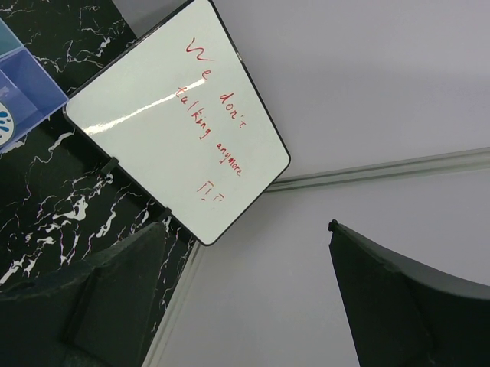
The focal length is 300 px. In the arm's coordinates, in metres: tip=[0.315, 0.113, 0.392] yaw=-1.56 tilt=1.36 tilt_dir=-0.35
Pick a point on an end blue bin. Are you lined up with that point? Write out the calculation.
End blue bin: at (31, 95)
Going straight down, the gripper lands: left of the image
Offset right in the image ≈ 0.023 m
Offset up in the image ≈ 0.214 m
Image right, in the arm's axes = (cos(yaw), sin(yaw)) = (cos(-1.56), sin(-1.56)) = (0.011, -1.000)
Image up, in the arm's axes = (-sin(yaw), cos(yaw)) = (1.000, 0.011)
Move = offset right × image right + offset up × image up = 0.023 × (0.011, -1.000) + 0.214 × (1.000, 0.011) = (0.214, -0.021) m
Goal = tip + move = (0.315, 0.113) + (0.214, -0.021) = (0.529, 0.092) m
Length of the move = √(0.214² + (-0.021)²) = 0.215 m
Lined up (within 0.02 m)? 0.215 ≥ 0.02, so no
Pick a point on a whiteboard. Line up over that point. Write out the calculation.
Whiteboard: at (178, 110)
Going straight down, the gripper lands: left of the image
Offset right in the image ≈ 0.209 m
Offset up in the image ≈ 0.256 m
Image right, in the arm's axes = (cos(yaw), sin(yaw)) = (cos(-1.56), sin(-1.56)) = (0.011, -1.000)
Image up, in the arm's axes = (-sin(yaw), cos(yaw)) = (1.000, 0.011)
Move = offset right × image right + offset up × image up = 0.209 × (0.011, -1.000) + 0.256 × (1.000, 0.011) = (0.258, -0.206) m
Goal = tip + move = (0.315, 0.113) + (0.258, -0.206) = (0.573, -0.093) m
Length of the move = √(0.258² + (-0.206)²) = 0.330 m
Already lined up (within 0.02 m)? 0.330 ≥ 0.02, so no
